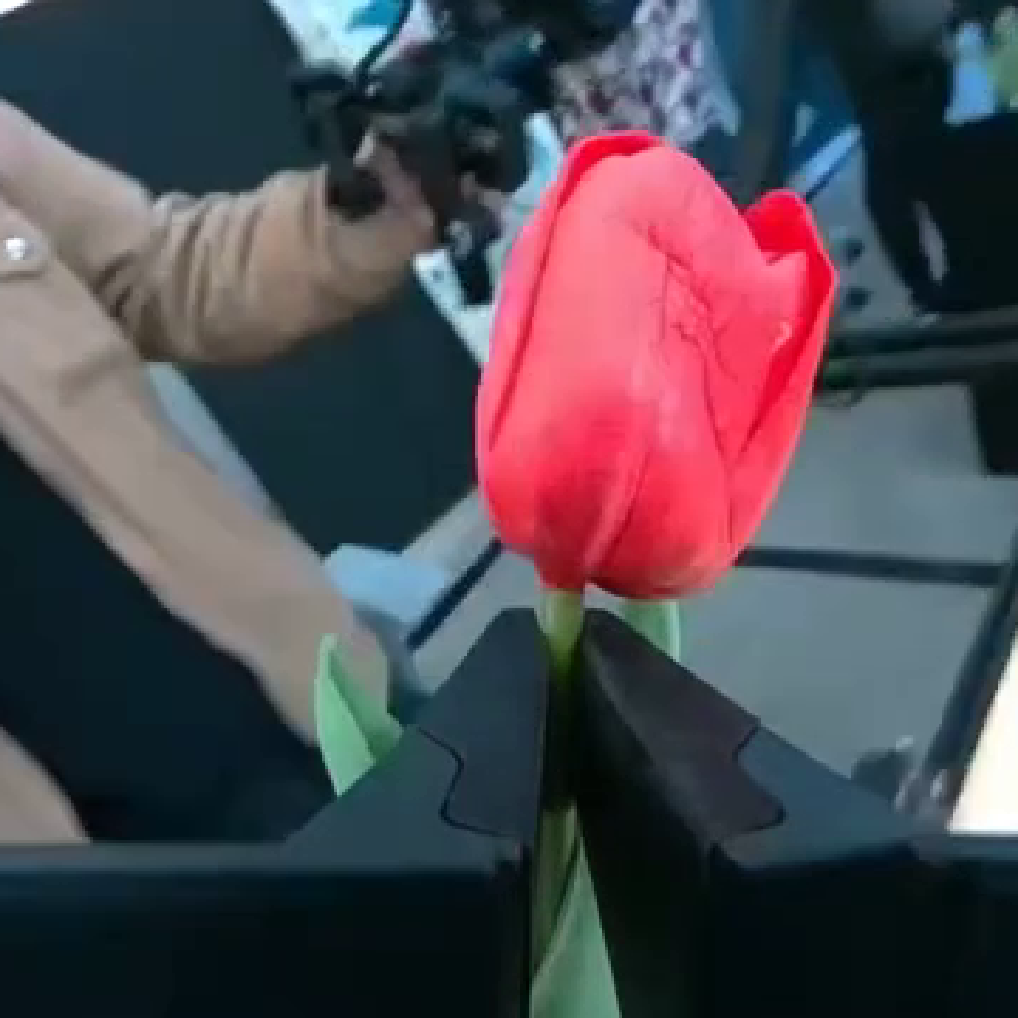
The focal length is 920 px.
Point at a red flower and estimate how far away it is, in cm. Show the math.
Pixel: (668, 287)
Endpoints: (599, 584), (697, 165)
Span in pixels = sqrt((697 - 599)**2 + (584 - 165)**2) = 430 px
Real span ~ 4.0 cm
Distance from the camera = focal length * real span / span in pixels = 920 * 4.0 / 430 = 8.6 cm
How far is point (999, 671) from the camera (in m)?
0.49
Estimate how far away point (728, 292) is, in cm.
8.5
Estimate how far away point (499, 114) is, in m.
0.53
